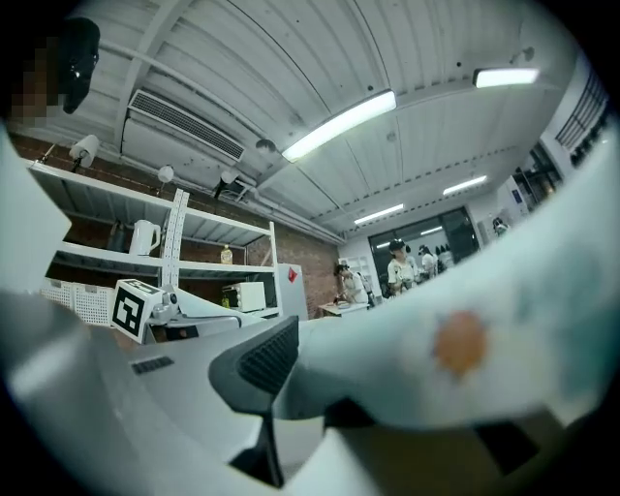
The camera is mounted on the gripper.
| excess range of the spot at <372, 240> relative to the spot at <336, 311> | 2.30 m |
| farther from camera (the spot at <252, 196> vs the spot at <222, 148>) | the spot at <252, 196> |
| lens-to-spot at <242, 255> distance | 1.96 m |
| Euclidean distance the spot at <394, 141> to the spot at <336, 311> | 2.75 m |
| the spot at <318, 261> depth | 3.76 m |
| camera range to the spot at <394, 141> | 1.69 m |
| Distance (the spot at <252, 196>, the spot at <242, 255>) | 0.89 m |
